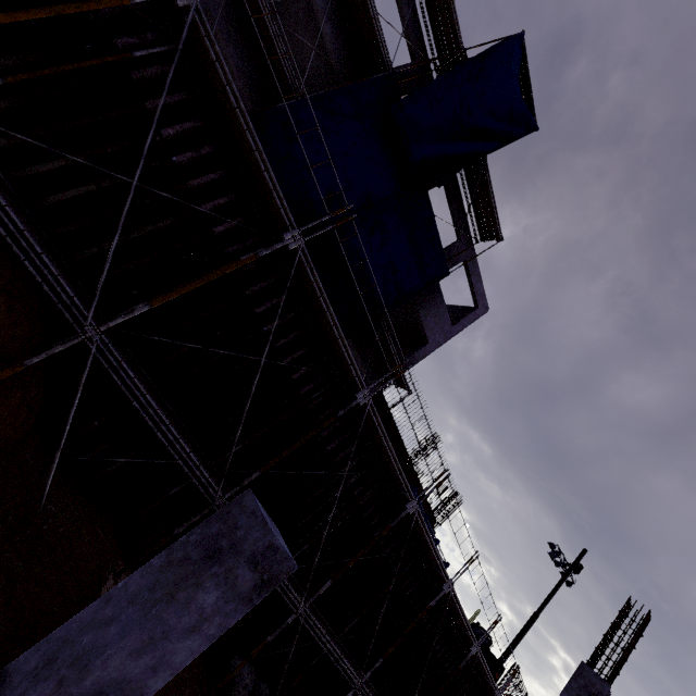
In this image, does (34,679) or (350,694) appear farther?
(350,694)

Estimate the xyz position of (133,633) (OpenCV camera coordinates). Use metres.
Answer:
(-1.56, 2.07, 2.53)

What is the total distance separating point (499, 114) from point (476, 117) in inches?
61.9

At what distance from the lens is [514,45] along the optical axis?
15.1m

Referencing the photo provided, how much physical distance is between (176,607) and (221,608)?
14.3 inches

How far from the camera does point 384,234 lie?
13.7 metres

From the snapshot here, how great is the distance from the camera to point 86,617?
9.19 feet

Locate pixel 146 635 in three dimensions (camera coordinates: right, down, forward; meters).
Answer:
(-1.49, 2.13, 2.57)

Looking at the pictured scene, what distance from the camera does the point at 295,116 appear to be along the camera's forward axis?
1126cm

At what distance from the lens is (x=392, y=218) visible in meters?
13.8

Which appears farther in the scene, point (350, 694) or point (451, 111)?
point (451, 111)

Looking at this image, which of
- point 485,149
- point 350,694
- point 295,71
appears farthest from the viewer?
point 295,71

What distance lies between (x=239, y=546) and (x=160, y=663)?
991 millimetres

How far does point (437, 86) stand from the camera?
13398 mm

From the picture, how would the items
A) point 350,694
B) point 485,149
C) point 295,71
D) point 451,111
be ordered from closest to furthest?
point 350,694, point 451,111, point 485,149, point 295,71

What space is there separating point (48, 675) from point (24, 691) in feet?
0.53

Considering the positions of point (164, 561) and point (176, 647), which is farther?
point (164, 561)

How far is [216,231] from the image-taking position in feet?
25.3

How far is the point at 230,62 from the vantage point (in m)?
11.8

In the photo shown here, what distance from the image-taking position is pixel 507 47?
14875 millimetres

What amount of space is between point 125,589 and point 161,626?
20.9 inches

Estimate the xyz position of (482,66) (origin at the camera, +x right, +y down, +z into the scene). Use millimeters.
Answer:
(5542, -11600, 14359)

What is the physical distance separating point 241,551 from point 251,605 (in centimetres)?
55
